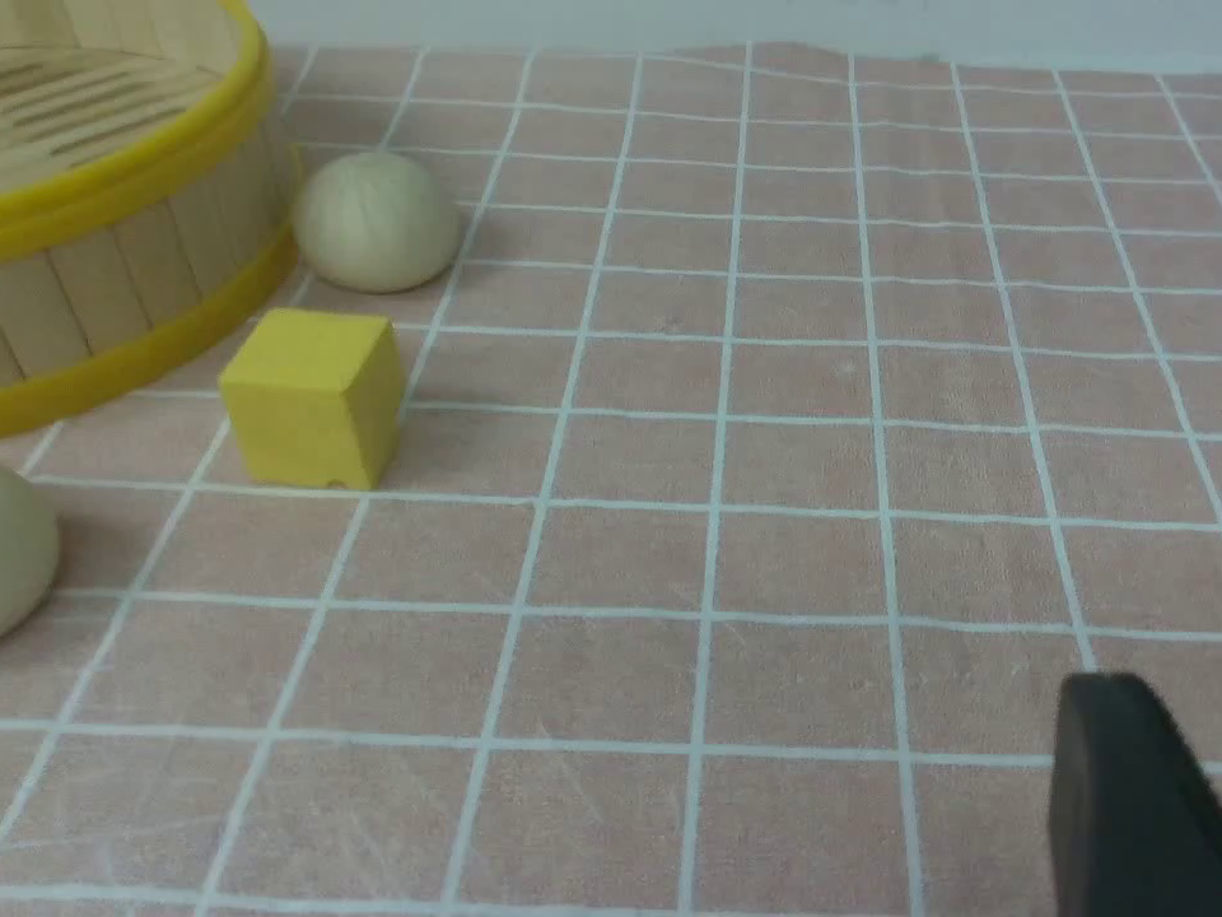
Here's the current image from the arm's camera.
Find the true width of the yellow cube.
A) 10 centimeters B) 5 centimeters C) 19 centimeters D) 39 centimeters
B
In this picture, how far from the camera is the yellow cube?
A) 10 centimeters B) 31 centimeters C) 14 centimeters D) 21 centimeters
B
